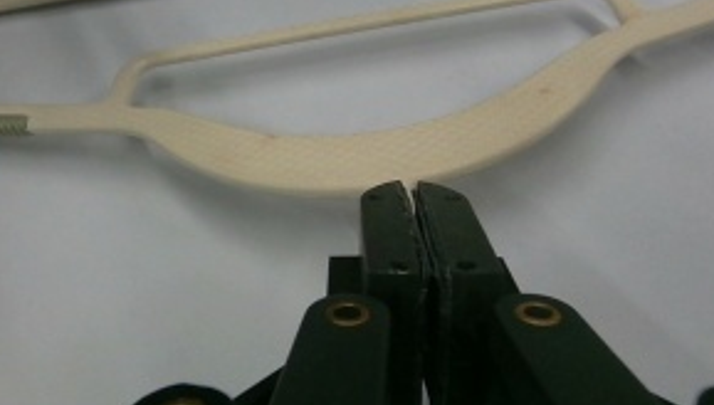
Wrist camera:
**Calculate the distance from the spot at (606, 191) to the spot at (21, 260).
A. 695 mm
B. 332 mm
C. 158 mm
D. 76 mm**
C

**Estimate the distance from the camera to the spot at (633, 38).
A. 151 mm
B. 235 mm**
A

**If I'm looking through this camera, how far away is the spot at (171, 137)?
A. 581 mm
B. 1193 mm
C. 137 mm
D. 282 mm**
C

